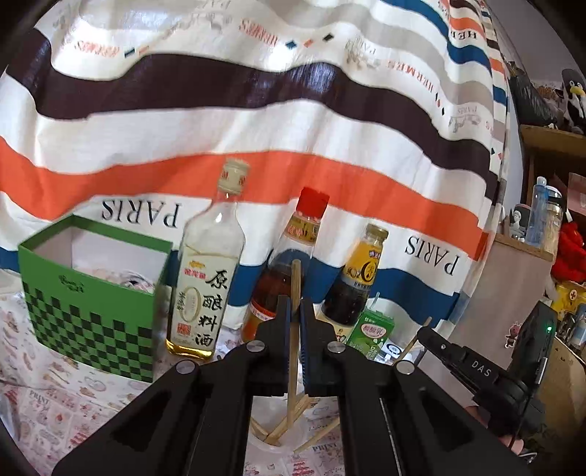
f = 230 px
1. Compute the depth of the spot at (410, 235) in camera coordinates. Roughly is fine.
approx. 0.37 m
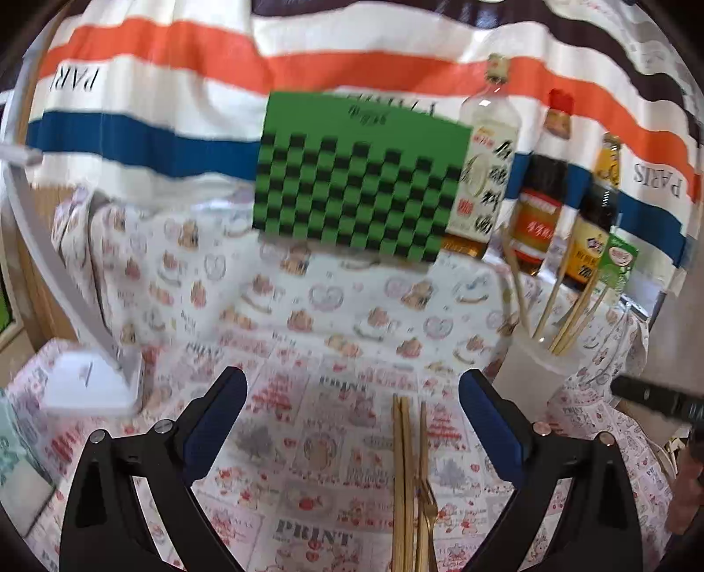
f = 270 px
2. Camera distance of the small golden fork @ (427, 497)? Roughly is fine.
approx. 0.17 m
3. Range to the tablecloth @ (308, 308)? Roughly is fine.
approx. 0.29 m
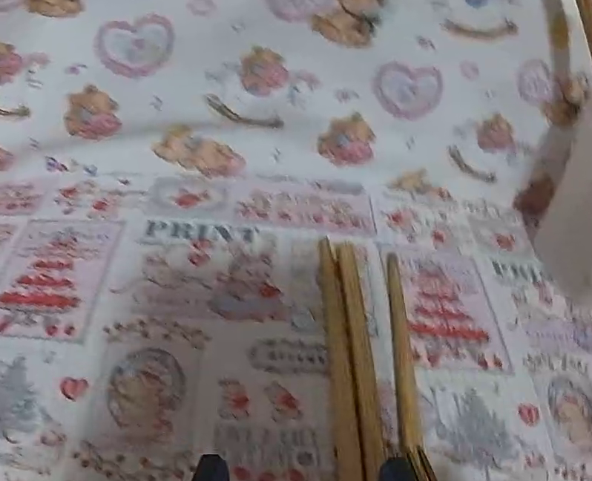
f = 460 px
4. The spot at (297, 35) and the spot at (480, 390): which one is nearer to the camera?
the spot at (480, 390)
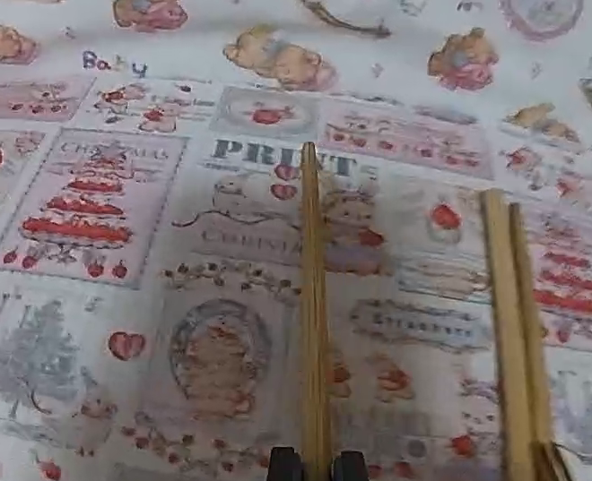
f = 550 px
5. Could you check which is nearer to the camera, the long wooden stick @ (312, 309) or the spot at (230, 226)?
the long wooden stick @ (312, 309)
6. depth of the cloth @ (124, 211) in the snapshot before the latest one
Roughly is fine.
approx. 0.22 m
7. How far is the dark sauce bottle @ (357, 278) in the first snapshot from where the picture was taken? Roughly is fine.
approx. 0.30 m
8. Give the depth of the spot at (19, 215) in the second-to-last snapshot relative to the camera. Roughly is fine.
approx. 0.21 m
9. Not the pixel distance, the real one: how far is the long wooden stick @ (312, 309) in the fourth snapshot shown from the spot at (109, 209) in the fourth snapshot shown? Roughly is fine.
approx. 0.08 m
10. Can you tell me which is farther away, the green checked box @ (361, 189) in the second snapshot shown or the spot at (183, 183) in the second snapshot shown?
the spot at (183, 183) in the second snapshot shown
